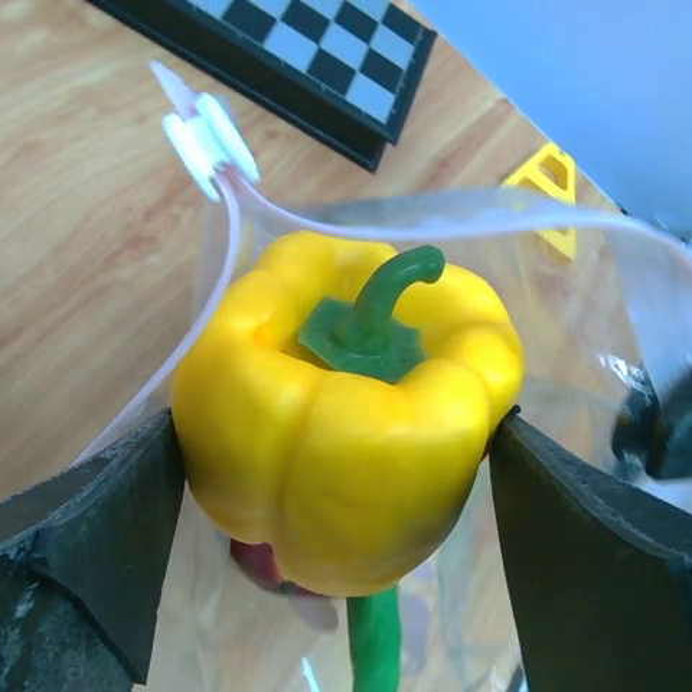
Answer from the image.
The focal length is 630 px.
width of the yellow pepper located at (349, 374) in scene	61 millimeters
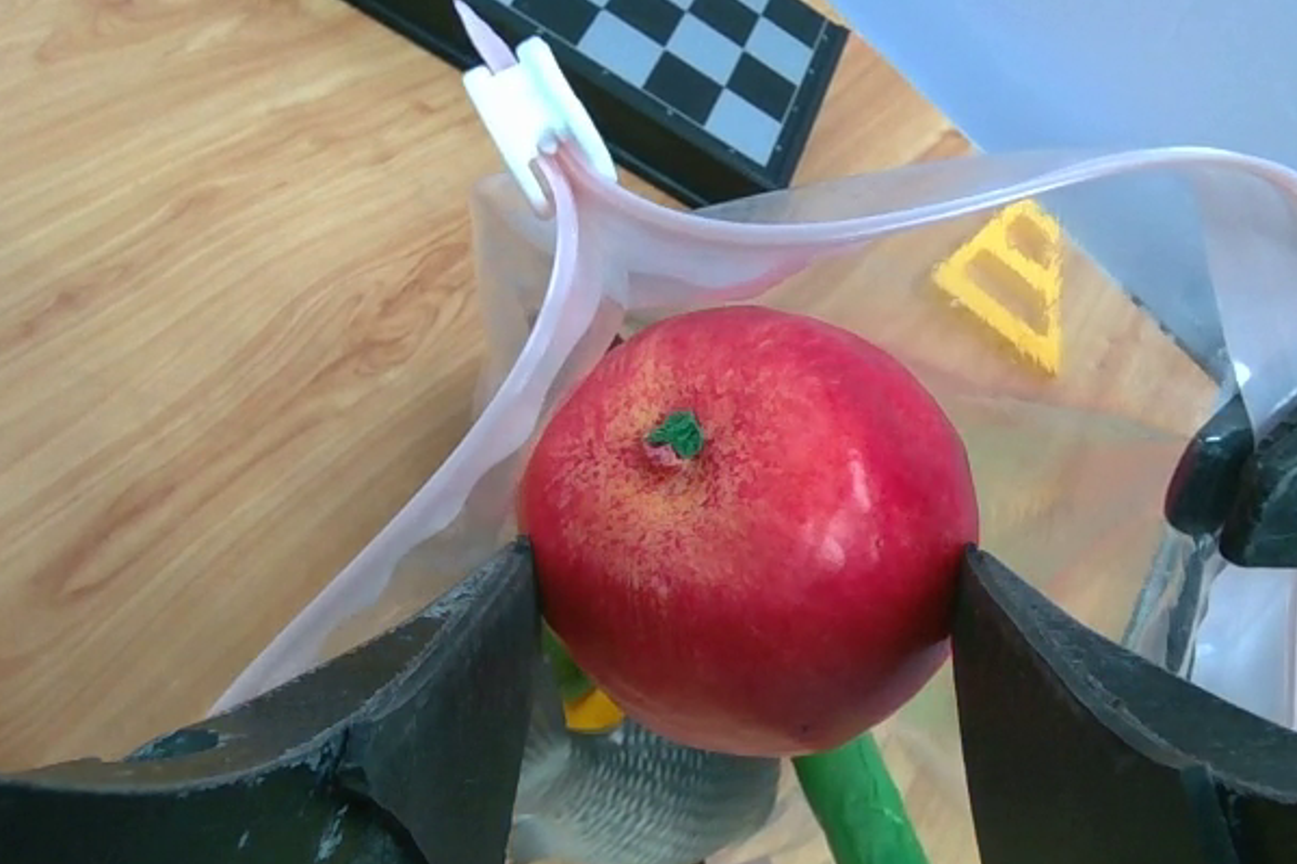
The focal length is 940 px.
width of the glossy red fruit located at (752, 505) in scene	70 millimeters
